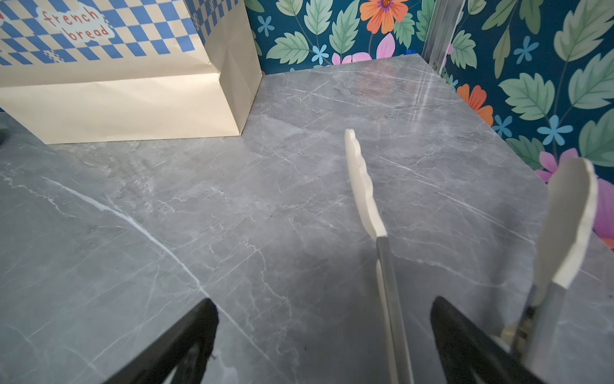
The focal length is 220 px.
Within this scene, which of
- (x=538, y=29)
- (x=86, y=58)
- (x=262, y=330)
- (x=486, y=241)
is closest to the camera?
(x=262, y=330)

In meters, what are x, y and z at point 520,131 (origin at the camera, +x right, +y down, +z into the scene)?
(0.271, -0.069, 0.293)

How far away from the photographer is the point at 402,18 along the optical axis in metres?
0.38

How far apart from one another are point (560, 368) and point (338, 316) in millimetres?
134

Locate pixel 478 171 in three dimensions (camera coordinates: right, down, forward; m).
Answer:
(0.161, -0.013, 0.222)

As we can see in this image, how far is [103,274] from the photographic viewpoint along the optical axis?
17.9cm

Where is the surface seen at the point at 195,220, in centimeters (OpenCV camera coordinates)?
(-12.1, 3.1, 20.7)

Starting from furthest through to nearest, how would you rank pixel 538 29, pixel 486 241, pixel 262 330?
pixel 538 29, pixel 486 241, pixel 262 330

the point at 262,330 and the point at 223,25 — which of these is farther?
the point at 223,25

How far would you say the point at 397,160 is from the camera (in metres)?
0.24

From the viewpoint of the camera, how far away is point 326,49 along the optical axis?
0.40m

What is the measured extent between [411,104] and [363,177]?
202 millimetres

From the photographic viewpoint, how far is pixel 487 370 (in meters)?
0.06

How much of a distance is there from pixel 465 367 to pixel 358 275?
99 millimetres

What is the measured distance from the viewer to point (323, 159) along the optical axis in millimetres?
246

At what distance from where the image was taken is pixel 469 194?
0.21m

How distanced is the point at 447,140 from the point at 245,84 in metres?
0.27

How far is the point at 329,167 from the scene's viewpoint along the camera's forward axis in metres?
0.24

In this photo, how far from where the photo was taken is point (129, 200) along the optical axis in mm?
227

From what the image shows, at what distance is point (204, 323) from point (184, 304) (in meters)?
0.10

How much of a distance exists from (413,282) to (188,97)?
28.2 centimetres

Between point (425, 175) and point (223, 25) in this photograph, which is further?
point (223, 25)
